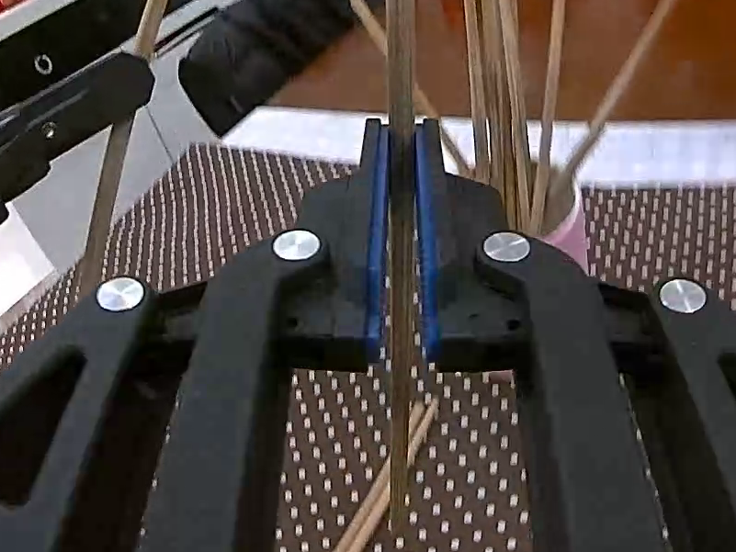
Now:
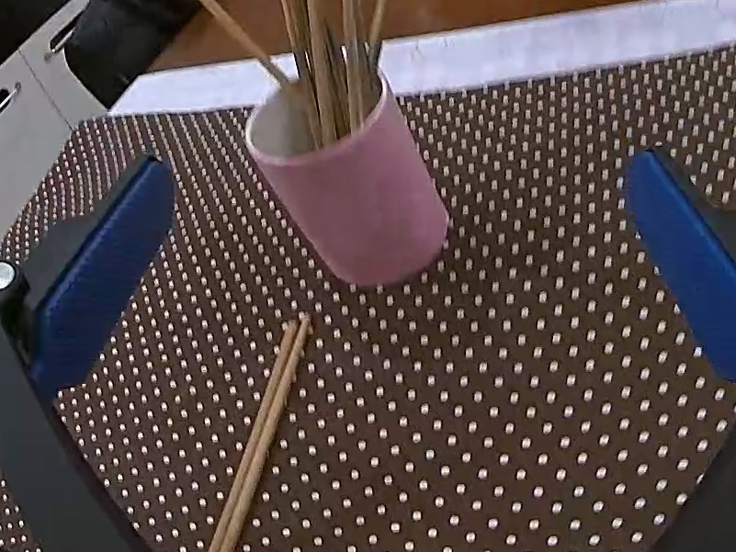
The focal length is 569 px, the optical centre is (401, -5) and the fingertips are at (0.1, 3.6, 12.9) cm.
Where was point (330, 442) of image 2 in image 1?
[443, 528]
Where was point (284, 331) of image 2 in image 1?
[409, 412]
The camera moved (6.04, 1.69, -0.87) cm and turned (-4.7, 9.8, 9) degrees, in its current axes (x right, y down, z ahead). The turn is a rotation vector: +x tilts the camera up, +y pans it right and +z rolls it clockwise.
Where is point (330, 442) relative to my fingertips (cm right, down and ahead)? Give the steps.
Match in image 1: (443, 528)
Lens distortion: too large to triangulate
Estimated depth ≈ 21.3 cm
Right of the camera ≈ -3.5 cm
Down from the camera ≈ 21.9 cm
From the fingertips = (right, down, depth) - fingertips = (-3.5, 21.9, 21.3) - (0.1, 3.6, 12.9) = (-3.6, 18.3, 8.4) cm
Between the fingers? no
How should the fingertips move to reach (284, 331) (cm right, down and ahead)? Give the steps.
Match in image 1: (409, 412)
Lens distortion: too large to triangulate
Estimated depth ≈ 28.2 cm
Right of the camera ≈ -6.7 cm
Down from the camera ≈ 19.4 cm
From the fingertips = (right, down, depth) - fingertips = (-6.7, 19.4, 28.2) - (0.1, 3.6, 12.9) = (-6.8, 15.8, 15.3) cm
Between the fingers? no
